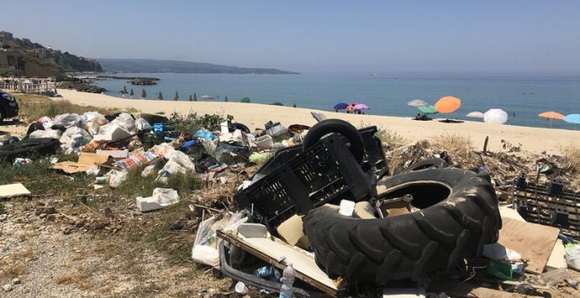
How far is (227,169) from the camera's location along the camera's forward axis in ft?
22.5

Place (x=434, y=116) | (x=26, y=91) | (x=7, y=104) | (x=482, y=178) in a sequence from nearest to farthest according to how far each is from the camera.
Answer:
(x=482, y=178) < (x=7, y=104) < (x=26, y=91) < (x=434, y=116)

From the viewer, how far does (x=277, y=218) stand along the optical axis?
12.7 feet

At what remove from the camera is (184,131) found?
9.77 meters

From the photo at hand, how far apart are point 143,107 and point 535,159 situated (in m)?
21.7

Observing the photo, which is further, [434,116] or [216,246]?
[434,116]

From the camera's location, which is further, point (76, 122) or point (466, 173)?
point (76, 122)

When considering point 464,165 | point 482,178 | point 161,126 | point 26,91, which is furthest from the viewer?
point 26,91

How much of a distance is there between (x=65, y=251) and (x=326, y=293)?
9.39ft

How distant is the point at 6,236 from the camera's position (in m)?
4.70

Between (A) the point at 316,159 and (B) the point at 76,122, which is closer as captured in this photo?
(A) the point at 316,159

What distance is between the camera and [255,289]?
3.29m

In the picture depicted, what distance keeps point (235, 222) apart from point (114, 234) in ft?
5.86

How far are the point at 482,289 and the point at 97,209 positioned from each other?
4673 mm

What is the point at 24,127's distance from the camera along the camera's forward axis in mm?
12898

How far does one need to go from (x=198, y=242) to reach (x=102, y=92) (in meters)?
68.2

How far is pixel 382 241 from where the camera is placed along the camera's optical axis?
9.39 ft

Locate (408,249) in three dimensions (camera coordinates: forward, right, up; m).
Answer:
(2.82, 0.79, -0.68)

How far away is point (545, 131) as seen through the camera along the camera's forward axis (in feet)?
59.5

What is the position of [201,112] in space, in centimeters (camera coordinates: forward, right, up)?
(2214, -469, 196)

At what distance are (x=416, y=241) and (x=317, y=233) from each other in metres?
0.73

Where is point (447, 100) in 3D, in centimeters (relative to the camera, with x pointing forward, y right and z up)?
(2438, 917, 284)

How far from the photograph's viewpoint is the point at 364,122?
1842 centimetres
